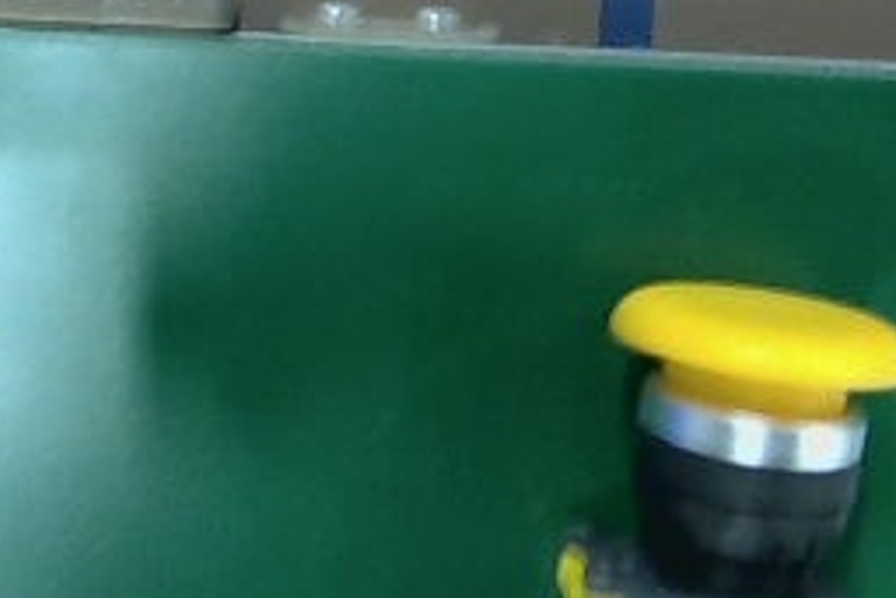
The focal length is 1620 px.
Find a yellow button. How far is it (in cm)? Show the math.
Position in the image: (733, 344)
Opposite edges: (753, 409), (771, 292)
Span in pixels = √((771 - 753)² + (409 - 292)²) = 118 px
Real span ≈ 1.8 cm
Depth = focal length × real span / span in pixels = 1620 × 1.8 / 118 = 24.7 cm
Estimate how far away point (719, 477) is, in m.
0.23
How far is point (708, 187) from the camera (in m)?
0.24
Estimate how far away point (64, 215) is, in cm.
23.8
